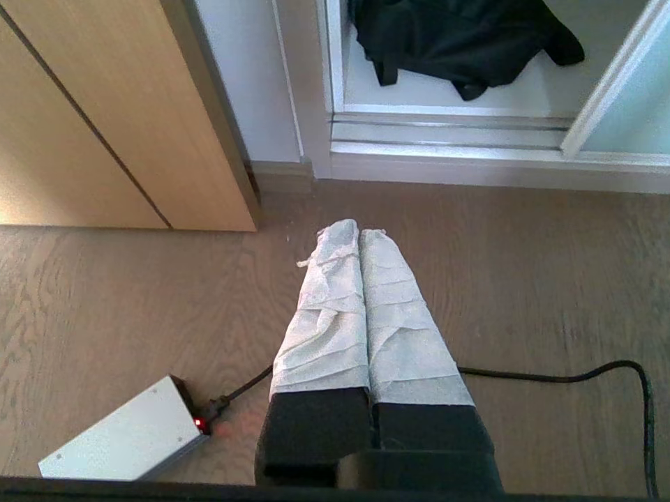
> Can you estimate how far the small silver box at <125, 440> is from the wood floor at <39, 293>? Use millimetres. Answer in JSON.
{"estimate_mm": 342}
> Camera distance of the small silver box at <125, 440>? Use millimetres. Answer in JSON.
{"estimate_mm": 615}
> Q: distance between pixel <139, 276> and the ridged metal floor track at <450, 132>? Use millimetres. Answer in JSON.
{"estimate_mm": 612}
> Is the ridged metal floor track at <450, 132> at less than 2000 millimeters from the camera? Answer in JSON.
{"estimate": true}
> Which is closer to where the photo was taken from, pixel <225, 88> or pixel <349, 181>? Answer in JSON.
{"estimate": "pixel <225, 88>"}
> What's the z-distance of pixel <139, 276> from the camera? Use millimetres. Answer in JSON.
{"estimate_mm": 787}
